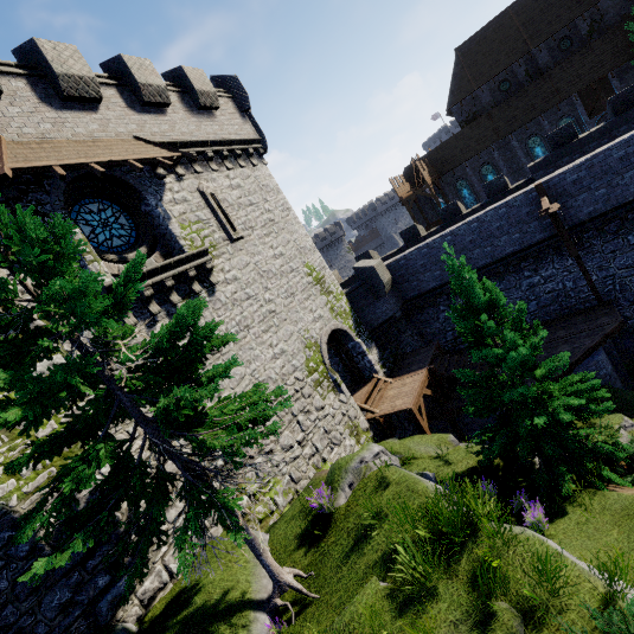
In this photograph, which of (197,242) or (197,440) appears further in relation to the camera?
(197,242)

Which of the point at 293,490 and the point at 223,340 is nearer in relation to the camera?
the point at 223,340

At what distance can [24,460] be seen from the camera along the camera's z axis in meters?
7.25

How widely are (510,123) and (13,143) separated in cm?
4171

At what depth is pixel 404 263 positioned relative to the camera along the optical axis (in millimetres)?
22184

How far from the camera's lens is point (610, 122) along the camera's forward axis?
17967 millimetres

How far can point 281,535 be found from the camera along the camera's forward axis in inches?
384

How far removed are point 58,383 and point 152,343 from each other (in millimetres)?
1563

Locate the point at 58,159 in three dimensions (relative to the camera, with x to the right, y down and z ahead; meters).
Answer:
(-7.09, -4.36, 10.47)

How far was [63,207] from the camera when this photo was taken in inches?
438

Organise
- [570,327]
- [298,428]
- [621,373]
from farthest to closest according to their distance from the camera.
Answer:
[570,327] → [621,373] → [298,428]

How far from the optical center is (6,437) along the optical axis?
8610 millimetres

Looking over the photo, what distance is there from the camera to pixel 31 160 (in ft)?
32.6

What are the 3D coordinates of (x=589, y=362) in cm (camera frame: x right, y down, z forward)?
(1168, 189, 1592)

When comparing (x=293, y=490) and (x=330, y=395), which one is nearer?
(x=293, y=490)

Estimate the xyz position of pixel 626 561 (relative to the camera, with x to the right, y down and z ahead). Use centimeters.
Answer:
(636, 499, 786)

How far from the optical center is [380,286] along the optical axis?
21.1 metres

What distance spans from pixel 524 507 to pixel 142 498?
8911 mm

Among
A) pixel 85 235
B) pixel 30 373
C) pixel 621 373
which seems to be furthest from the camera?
pixel 621 373

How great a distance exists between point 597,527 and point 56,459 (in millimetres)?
12626

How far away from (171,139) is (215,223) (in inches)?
142

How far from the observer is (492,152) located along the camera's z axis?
38540 mm

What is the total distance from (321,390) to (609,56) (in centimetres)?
4037
